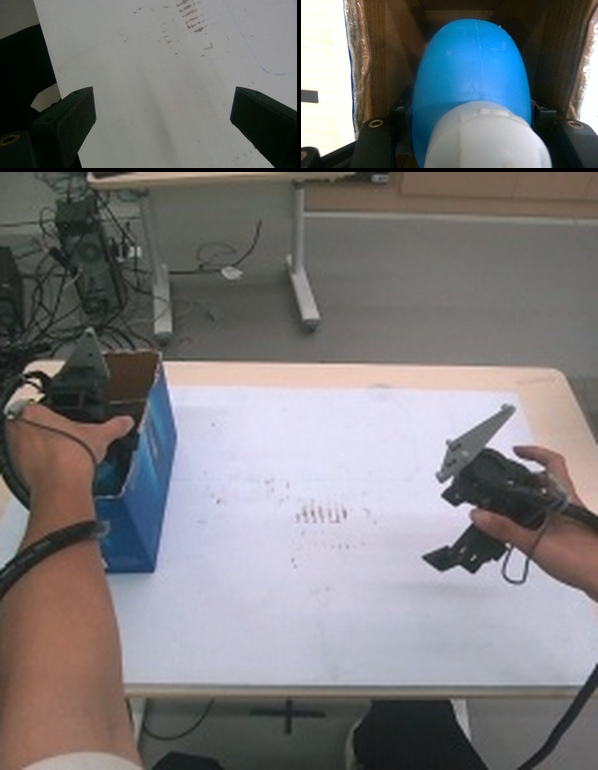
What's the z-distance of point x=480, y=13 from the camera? 21.3 cm.
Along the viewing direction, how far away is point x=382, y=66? 7.3 cm.
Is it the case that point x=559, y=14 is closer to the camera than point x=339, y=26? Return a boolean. True
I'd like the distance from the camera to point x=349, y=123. 25.6 cm.
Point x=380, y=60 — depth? 7.1 cm.
